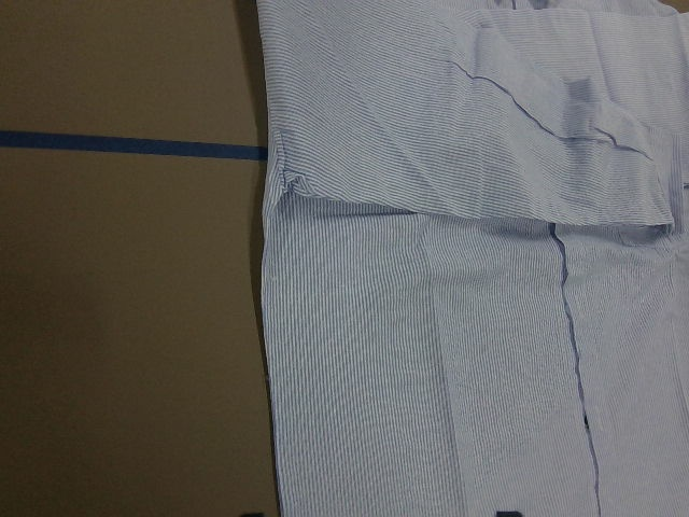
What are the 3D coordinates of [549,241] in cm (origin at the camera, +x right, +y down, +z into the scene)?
(17.4, -1.7, 42.5)

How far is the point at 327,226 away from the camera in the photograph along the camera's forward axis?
347mm

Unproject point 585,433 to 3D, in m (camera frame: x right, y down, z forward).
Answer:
(0.195, 0.140, 0.406)

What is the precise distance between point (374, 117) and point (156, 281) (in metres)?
0.20

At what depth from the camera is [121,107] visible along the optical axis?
1.039ft

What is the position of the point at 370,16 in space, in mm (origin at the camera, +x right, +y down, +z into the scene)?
(21, -201, 410)

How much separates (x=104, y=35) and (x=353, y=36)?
0.18 metres

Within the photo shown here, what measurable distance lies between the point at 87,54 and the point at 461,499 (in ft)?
1.26

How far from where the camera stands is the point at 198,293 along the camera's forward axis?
312 mm

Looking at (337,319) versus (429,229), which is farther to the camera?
(429,229)

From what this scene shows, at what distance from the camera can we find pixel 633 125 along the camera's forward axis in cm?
50.6

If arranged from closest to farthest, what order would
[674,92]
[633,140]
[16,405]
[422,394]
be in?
1. [16,405]
2. [422,394]
3. [633,140]
4. [674,92]

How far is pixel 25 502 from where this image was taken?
0.26 m

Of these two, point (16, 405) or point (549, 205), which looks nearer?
point (16, 405)

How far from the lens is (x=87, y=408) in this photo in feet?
0.91

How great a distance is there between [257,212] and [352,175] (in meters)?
0.07

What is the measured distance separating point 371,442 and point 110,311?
0.18 m

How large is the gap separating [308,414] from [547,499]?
8.03 inches

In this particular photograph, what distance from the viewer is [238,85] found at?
13.84 inches

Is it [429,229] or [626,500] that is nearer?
[429,229]

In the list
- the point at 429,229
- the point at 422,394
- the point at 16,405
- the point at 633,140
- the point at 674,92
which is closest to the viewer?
the point at 16,405

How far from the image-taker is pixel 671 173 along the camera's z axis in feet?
1.70

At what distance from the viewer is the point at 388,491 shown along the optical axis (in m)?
0.33
